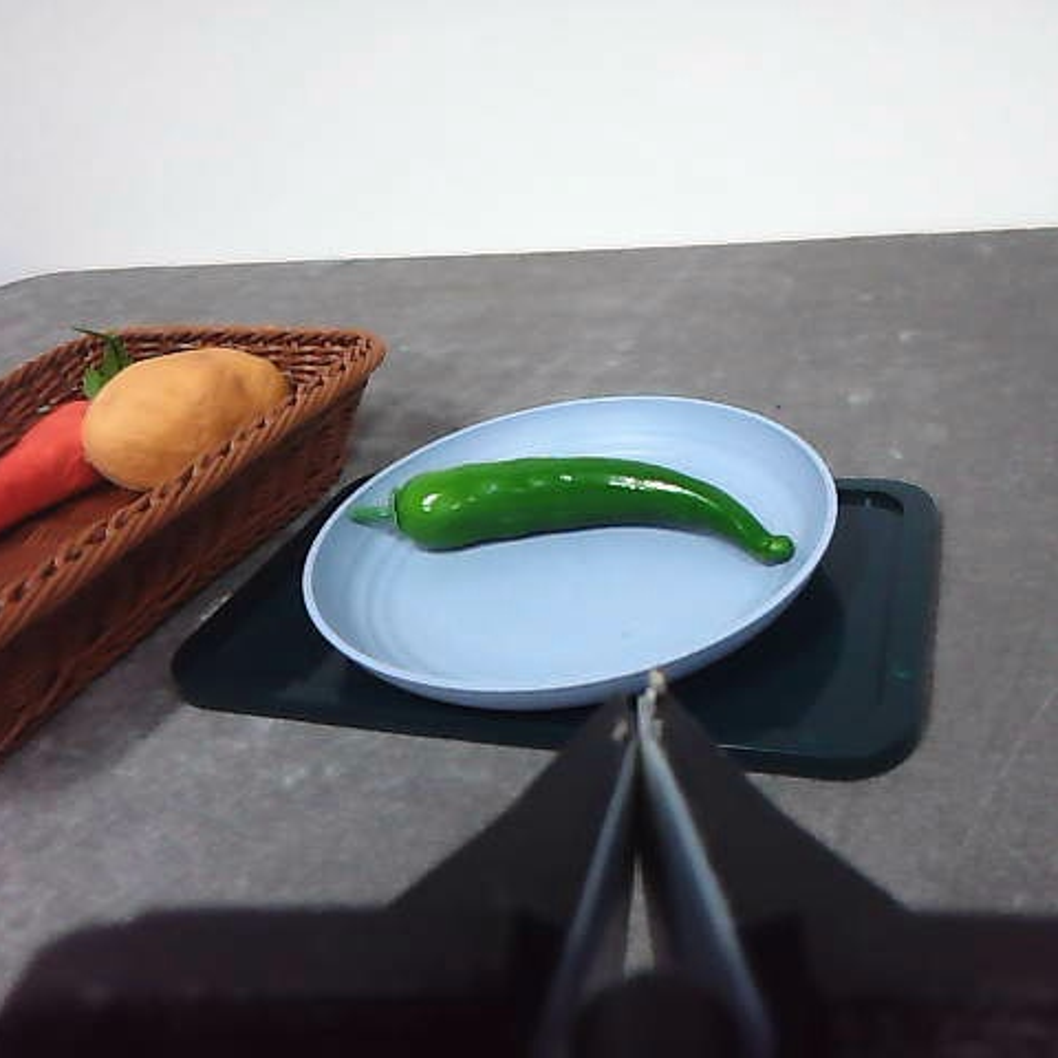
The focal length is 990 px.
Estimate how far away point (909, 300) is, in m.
0.592
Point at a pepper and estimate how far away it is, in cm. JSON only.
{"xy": [580, 499], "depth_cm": 39.6}
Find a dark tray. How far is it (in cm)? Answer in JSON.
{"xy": [856, 662], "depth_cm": 32.1}
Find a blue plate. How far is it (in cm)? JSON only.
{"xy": [556, 629], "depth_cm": 35.4}
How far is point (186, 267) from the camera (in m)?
0.894
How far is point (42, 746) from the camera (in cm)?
34.2
